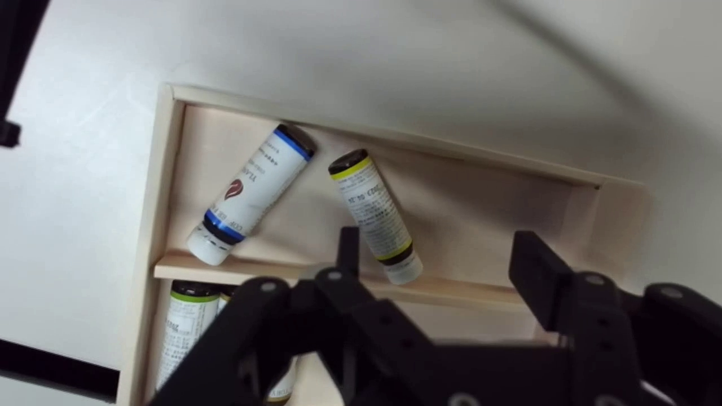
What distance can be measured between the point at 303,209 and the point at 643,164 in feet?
0.772

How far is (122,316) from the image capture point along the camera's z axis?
221 mm

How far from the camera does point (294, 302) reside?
0.117 meters

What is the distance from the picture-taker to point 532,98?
0.843 feet

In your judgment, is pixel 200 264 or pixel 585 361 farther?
pixel 200 264

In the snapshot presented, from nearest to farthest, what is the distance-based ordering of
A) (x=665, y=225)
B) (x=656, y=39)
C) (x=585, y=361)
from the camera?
(x=585, y=361) → (x=656, y=39) → (x=665, y=225)

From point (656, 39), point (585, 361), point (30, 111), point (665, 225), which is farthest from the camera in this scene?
point (665, 225)

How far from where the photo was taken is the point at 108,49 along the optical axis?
0.650 ft

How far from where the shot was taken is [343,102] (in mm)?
229

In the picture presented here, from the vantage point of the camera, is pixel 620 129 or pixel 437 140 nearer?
pixel 437 140

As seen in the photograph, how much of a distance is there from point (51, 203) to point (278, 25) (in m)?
0.143

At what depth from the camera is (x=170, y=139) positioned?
0.195 metres

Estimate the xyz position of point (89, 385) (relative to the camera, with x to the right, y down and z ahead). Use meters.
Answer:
(-0.148, 0.098, 0.224)

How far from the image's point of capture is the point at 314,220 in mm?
234

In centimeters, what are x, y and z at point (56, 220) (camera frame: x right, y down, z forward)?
(-15.2, 0.8, 20.5)

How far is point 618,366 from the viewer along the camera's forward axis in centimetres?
8.0

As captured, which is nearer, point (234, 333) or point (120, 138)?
point (234, 333)

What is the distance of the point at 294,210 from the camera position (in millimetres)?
230

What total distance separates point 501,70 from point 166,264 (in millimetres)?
216

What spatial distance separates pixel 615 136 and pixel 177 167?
0.272 metres

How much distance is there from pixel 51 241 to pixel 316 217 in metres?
0.132

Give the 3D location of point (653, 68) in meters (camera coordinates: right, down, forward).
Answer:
(0.193, -0.091, 0.276)

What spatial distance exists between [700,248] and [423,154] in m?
0.237
